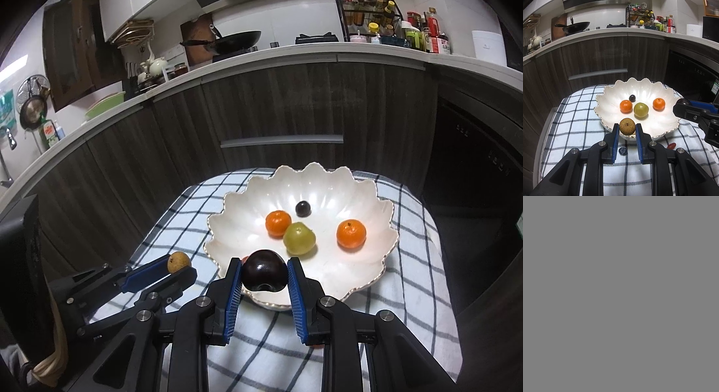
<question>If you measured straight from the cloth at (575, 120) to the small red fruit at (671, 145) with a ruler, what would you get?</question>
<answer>31.6 cm</answer>
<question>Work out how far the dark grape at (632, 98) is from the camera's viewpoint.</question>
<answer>35.3 cm</answer>
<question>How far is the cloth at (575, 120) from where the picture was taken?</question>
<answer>29.8 cm</answer>
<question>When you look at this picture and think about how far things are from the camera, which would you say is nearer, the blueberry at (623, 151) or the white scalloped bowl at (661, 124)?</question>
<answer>the blueberry</answer>
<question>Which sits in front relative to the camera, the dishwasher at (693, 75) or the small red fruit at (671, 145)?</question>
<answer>the small red fruit</answer>
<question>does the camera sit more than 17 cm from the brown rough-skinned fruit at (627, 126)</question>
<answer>no</answer>
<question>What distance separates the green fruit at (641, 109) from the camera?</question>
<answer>27.2 cm</answer>
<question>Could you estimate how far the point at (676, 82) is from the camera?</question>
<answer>71.3 cm</answer>
